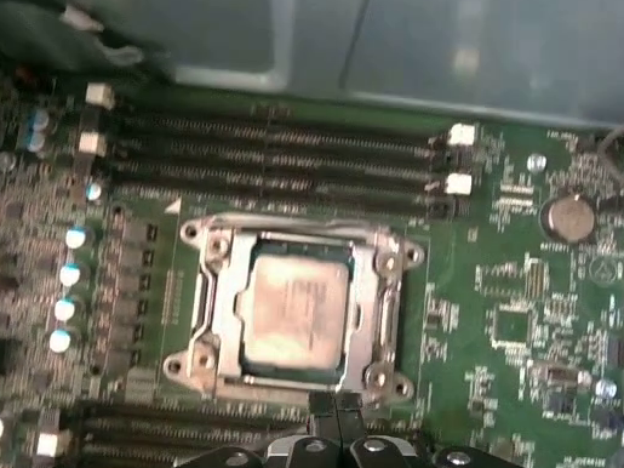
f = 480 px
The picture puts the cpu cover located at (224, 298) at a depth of 19 centimetres.
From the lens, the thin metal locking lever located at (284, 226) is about 20 centimetres away.
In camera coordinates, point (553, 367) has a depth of 20 centimetres.
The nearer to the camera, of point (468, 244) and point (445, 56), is point (445, 56).
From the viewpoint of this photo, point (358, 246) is 20 centimetres away.
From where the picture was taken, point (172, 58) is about 20 centimetres away.
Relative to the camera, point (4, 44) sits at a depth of 18 centimetres.
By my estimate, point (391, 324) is 20 centimetres from the camera.
